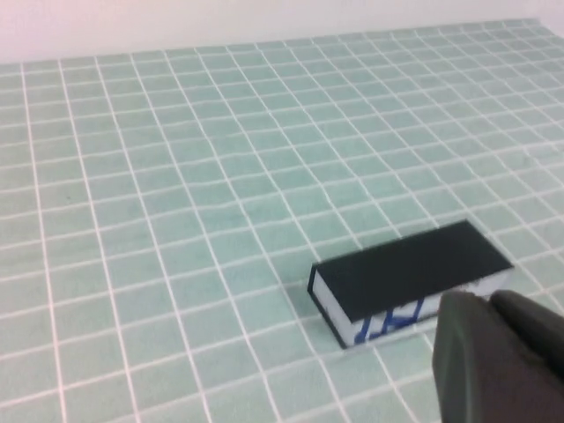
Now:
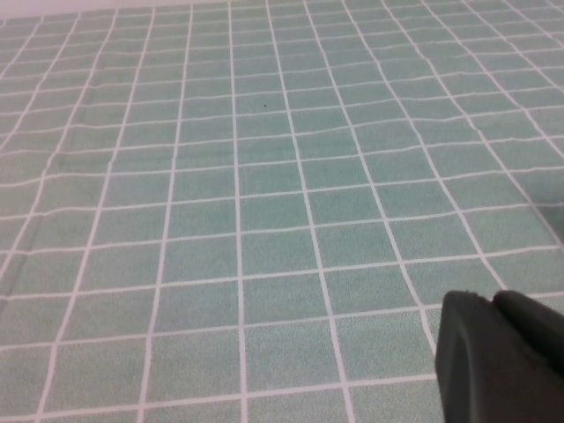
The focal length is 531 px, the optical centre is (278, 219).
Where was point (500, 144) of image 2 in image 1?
[263, 228]
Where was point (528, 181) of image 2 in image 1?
[280, 263]
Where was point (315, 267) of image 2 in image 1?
[123, 368]
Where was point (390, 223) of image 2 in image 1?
[181, 315]
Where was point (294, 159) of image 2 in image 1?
[100, 258]
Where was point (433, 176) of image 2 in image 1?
[213, 265]
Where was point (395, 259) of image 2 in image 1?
[184, 350]
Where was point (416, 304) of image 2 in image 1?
[199, 390]
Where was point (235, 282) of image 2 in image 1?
[56, 394]
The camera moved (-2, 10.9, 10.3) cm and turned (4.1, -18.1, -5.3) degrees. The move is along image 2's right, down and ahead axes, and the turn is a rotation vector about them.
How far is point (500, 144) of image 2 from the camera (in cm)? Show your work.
Same point in image 1: (263, 228)
Lens distortion: small
Corrected for the turn = (263, 228) rotated by (-4.1, 18.1, 5.3) degrees = (433, 274)
Shift in y = 274 - 144 = 130 px
Pixels from centre = 274 - 219 = 55 px
Depth = (focal length * move down - pixels from centre * move ahead) / shift = (531 * 10.9 - 55 * 10.3) / 130 = (5787.9 - 566.5) / 130 = 5221.4 / 130 = 40.2 cm
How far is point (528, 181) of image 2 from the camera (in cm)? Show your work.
Same point in image 1: (280, 263)
Lens distortion: small
Corrected for the turn = (280, 263) rotated by (-4.1, 18.1, 5.3) degrees = (448, 313)
Shift in y = 313 - 181 = 132 px
Pixels from centre = 313 - 219 = 94 px
Depth = (focal length * move down - pixels from centre * move ahead) / shift = (531 * 10.9 - 94 * 10.3) / 132 = (5787.9 - 968.2) / 132 = 4819.7 / 132 = 36.5 cm
